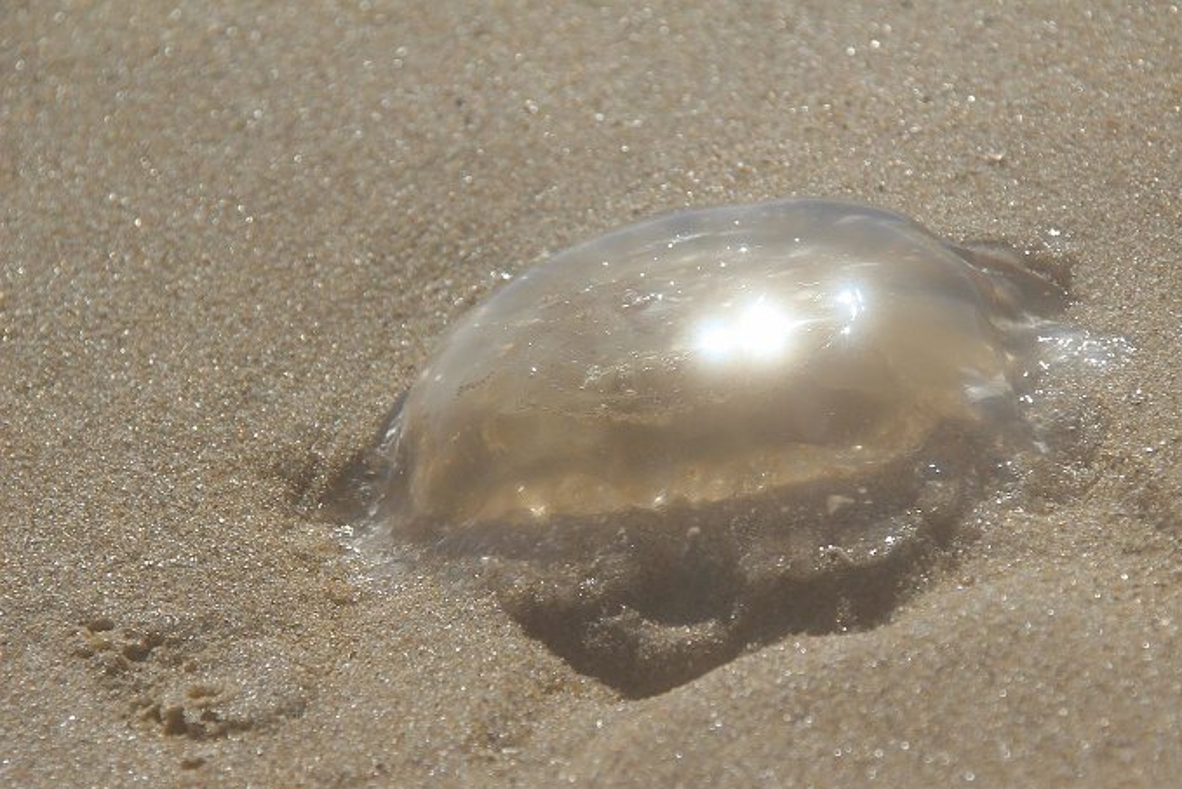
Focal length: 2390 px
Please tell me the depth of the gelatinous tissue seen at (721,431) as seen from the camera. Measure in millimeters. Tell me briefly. Depth: 603 mm.
